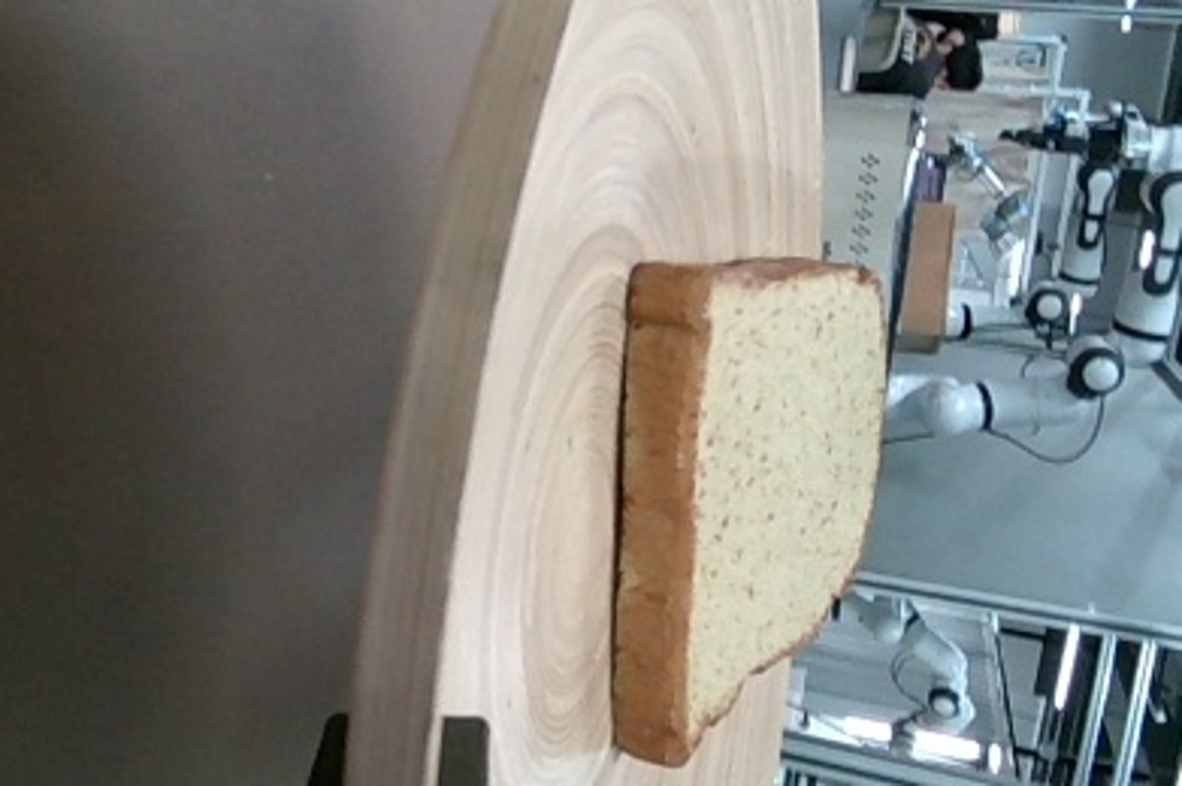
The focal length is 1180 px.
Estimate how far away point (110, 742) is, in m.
0.28
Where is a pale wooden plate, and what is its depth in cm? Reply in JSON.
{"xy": [639, 125], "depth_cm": 21.1}
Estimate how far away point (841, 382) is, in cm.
27.7
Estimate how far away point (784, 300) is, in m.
0.25
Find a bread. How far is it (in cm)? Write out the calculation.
Position in the image: (754, 361)
Edges: (740, 690), (760, 262)
Size in pixels = sqrt((760 - 740)**2 + (690 - 262)**2) = 428 px
Real size ~ 9.6 cm
Distance from the camera = focal length * real size / size in pixels = 1180 * 9.6 / 428 = 26.5 cm
